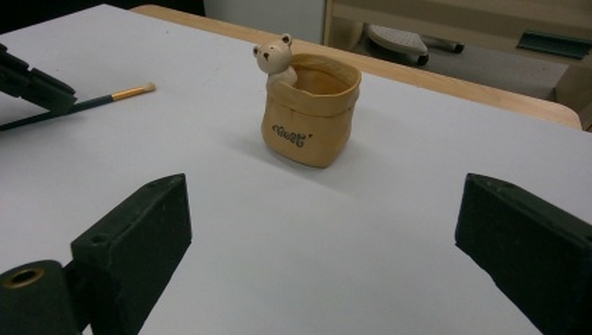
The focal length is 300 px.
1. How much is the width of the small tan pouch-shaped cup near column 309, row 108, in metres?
I'd put it at 0.071 metres.
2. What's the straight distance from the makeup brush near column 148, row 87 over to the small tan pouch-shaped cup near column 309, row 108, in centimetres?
23.2 centimetres or so.
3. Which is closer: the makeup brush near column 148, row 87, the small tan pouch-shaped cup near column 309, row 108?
Looks like the small tan pouch-shaped cup.
